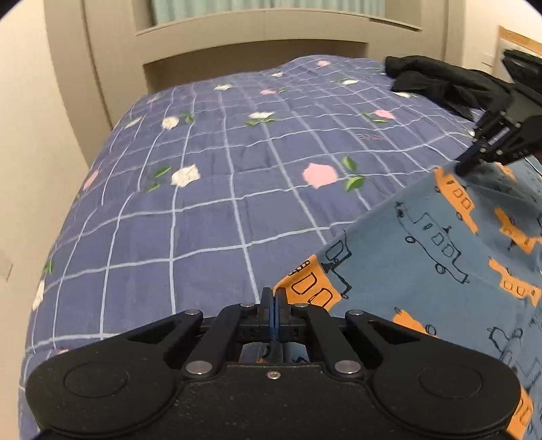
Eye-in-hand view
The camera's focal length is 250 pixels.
- the pants at pixel (423,250) distance from lens: 20.6 centimetres
- additional distance the beige headboard at pixel (254,44) beyond the black garment at pixel (440,84): 68.4 centimetres
- farther from camera (the surface at (136,172) vs the surface at (318,315)): the surface at (136,172)
- greater camera distance (the surface at (372,252), the surface at (471,109)): the surface at (471,109)
- estimated 3D distance, the pants at pixel (423,250) to the black garment at pixel (440,84): 58.0 centimetres
- measured depth of the surface at (236,324): 8.9 centimetres
- camera depth of the surface at (340,180): 28.4 centimetres
